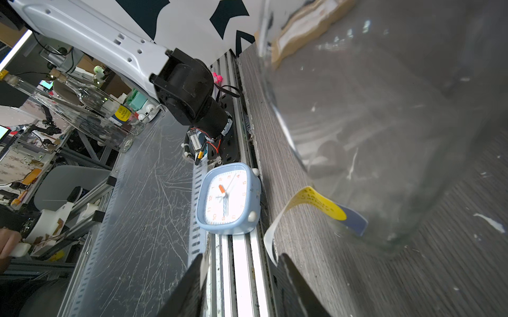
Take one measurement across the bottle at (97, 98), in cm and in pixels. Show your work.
True size ≈ 7.1 cm
Edge pixels: (90, 109), (103, 91)
Size in pixels = √((103 − 90)² + (109 − 91)²) = 22 px
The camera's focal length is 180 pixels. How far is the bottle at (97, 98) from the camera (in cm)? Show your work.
Depth = focal length × true size / size in pixels = 180 × 7.1 / 22 = 58.1 cm
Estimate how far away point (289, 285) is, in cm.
7.2
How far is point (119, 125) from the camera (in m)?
0.651
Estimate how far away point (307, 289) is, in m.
0.068
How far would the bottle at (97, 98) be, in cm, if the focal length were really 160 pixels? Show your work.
Depth = focal length × true size / size in pixels = 160 × 7.1 / 22 = 51.6 cm
